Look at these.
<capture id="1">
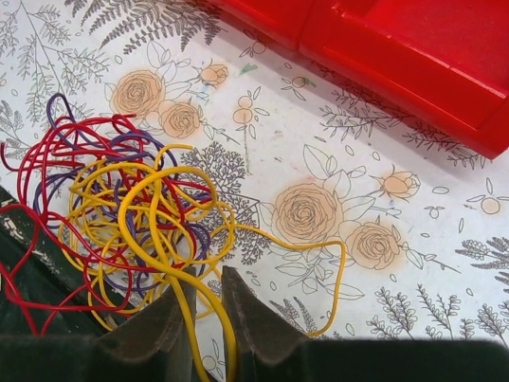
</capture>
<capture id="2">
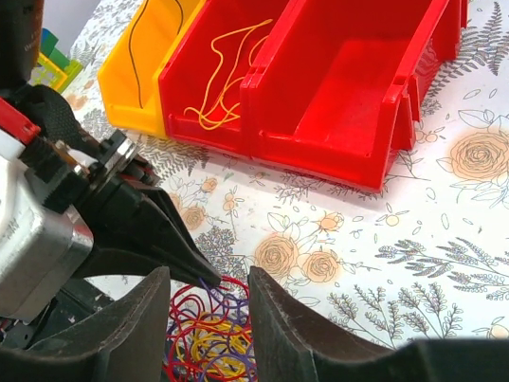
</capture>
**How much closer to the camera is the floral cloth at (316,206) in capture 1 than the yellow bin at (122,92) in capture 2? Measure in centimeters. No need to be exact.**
26 centimetres

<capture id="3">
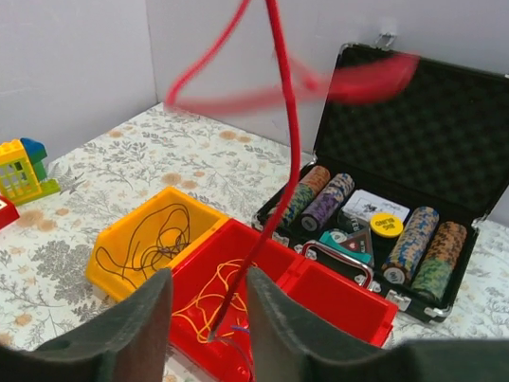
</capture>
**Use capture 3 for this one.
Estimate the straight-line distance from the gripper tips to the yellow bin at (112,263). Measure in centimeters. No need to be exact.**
around 40 centimetres

